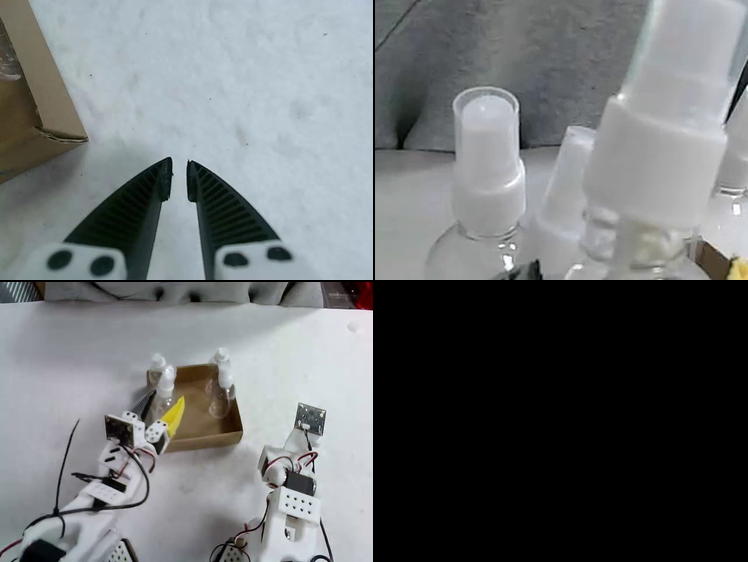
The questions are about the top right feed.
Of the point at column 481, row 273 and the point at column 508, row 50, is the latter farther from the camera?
yes
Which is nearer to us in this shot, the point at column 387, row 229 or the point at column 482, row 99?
the point at column 482, row 99
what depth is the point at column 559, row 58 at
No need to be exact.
about 0.34 m
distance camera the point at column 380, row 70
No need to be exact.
about 0.32 m
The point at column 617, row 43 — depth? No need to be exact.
about 0.34 m
